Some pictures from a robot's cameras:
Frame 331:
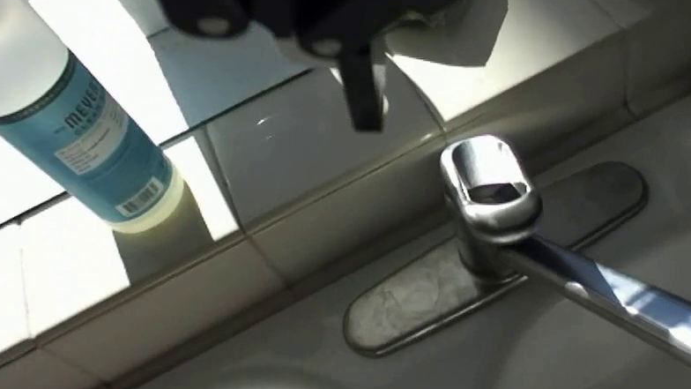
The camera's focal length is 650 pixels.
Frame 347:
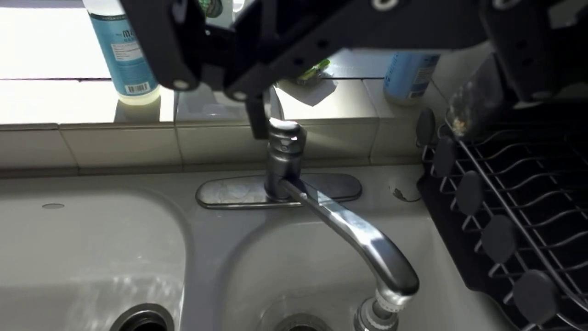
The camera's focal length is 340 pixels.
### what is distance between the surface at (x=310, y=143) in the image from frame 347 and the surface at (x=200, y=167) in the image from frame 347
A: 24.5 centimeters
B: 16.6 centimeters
B

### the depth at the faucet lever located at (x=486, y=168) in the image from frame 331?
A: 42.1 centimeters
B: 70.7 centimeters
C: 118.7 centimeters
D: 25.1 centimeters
A

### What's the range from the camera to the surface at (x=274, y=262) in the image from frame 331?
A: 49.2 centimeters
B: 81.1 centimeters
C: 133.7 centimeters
A

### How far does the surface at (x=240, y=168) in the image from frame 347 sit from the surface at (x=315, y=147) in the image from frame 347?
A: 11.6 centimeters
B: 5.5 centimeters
A

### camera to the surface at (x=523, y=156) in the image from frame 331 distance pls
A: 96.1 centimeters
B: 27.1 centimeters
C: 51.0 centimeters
C

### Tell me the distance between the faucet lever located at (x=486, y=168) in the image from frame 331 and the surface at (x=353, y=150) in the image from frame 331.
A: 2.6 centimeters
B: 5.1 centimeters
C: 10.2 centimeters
C

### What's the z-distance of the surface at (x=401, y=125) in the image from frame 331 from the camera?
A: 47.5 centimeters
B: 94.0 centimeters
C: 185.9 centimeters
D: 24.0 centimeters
A

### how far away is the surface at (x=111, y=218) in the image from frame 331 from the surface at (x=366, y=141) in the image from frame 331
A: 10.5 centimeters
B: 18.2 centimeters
B

